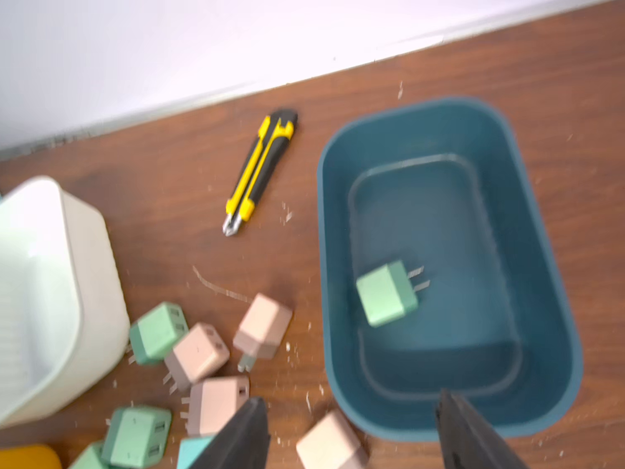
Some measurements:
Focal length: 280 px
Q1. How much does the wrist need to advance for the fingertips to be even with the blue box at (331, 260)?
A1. Around 148 millimetres.

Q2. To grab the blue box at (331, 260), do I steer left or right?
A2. Left.

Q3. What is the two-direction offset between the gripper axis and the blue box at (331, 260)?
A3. Left: 11 millimetres, down: 25 millimetres.

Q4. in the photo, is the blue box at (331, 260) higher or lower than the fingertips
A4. Higher.

